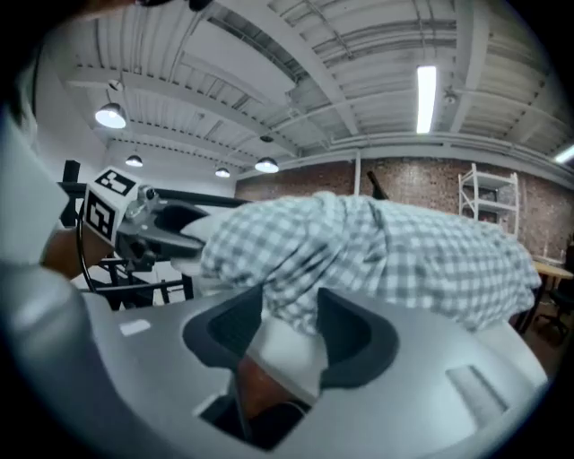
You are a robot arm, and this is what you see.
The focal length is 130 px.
(1) Find the real distance, not the image one, between the point at column 251, row 168 and the point at column 283, row 109.
Solution: around 3.80 m
(2) How far off is the point at column 174, row 169 from the point at column 331, row 184?
Solution: around 5.73 m
(3) What's the depth of the point at column 213, row 150 in this frame?
Solution: around 3.75 m
(4) How far is it from the point at column 402, row 167 over to the point at column 265, row 160?
Solution: around 2.86 m
